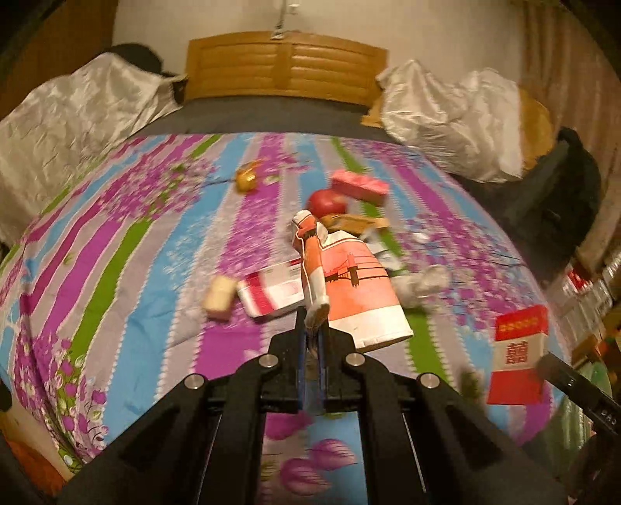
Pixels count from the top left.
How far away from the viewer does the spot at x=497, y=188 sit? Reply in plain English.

Looking through the camera, the spot at x=497, y=188 is about 1202 mm away.

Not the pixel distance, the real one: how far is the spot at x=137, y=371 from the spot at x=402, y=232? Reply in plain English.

distance from the spot at x=137, y=371 to the spot at x=402, y=232 is roughly 487 mm

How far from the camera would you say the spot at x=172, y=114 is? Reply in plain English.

The z-distance from the camera to the spot at x=172, y=114 is 1043 mm.

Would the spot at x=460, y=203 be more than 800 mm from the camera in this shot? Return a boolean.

False

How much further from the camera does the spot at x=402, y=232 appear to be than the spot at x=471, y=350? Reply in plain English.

Along the optical axis, the spot at x=402, y=232 is offset behind the spot at x=471, y=350 by 184 mm.

